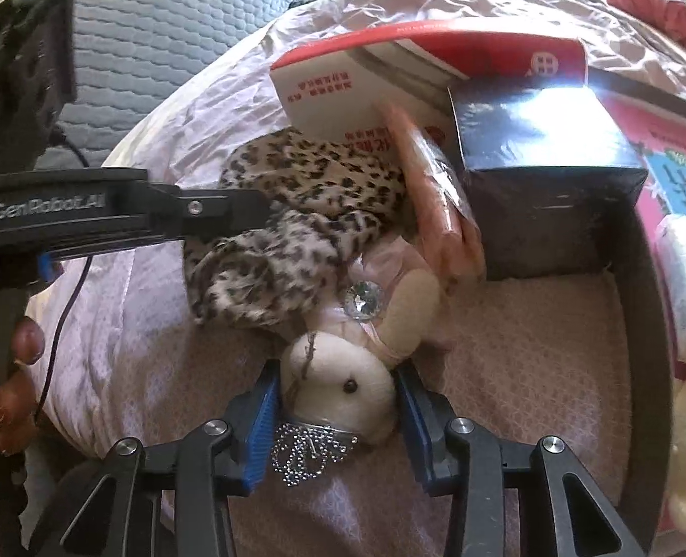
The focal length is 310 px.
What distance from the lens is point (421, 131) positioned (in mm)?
127

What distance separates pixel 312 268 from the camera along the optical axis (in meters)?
0.11

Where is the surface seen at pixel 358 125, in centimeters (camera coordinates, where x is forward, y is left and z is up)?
(16.1, -0.9, 8.7)

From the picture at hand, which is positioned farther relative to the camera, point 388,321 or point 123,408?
point 123,408

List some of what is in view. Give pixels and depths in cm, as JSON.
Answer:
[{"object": "cream plush toy", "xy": [343, 381], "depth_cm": 9.9}]

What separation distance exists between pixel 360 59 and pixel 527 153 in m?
0.10

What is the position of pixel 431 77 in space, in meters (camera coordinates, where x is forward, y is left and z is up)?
(0.129, -0.045, 0.103)

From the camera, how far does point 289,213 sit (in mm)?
122

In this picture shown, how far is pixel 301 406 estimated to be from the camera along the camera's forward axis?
3.95 inches

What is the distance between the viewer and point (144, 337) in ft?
0.52

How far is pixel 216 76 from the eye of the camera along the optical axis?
460 millimetres

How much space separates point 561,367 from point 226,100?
1.414 ft

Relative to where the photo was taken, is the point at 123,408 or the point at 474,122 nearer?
the point at 474,122

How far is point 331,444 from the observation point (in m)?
0.10

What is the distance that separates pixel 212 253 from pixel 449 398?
0.343ft

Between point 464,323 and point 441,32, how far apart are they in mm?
144

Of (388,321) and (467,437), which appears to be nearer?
(467,437)

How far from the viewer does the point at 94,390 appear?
156 millimetres
